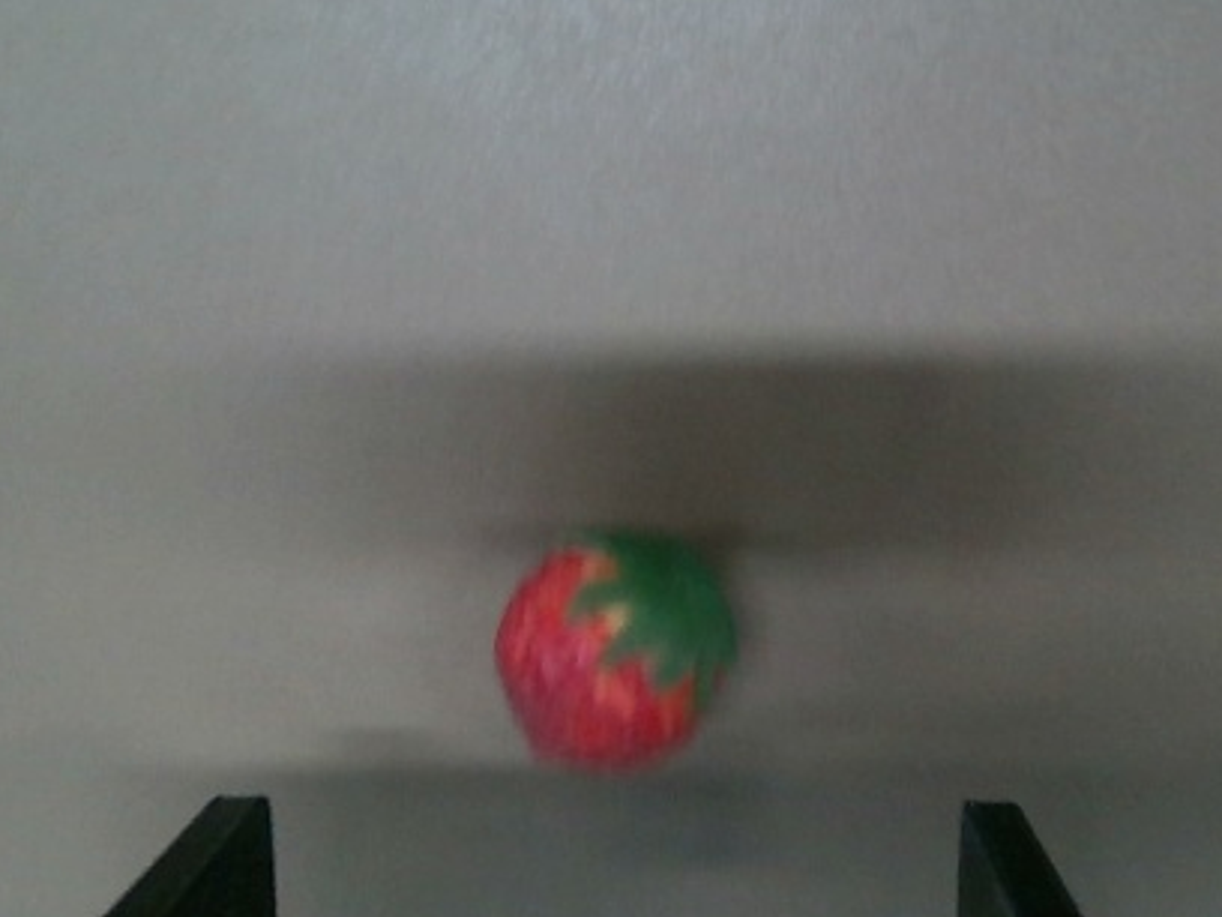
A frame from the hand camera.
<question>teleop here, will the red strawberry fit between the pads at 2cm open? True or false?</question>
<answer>False</answer>
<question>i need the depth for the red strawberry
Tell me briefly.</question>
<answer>The camera is separated from the red strawberry by 15.0cm.</answer>
